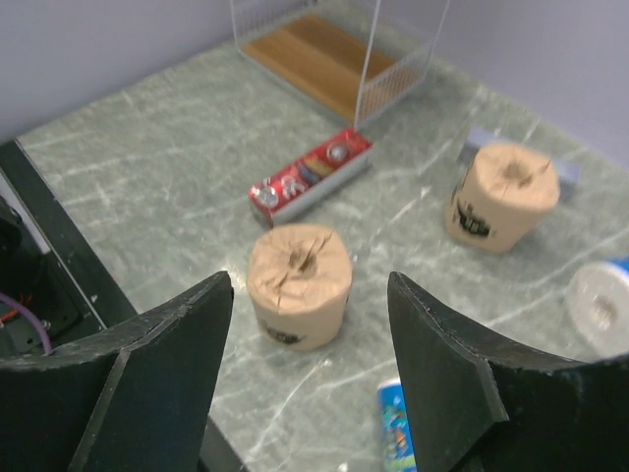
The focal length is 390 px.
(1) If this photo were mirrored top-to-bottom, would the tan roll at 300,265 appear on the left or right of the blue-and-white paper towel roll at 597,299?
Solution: left
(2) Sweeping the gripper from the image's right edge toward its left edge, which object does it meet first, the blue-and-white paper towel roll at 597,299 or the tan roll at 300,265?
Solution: the blue-and-white paper towel roll
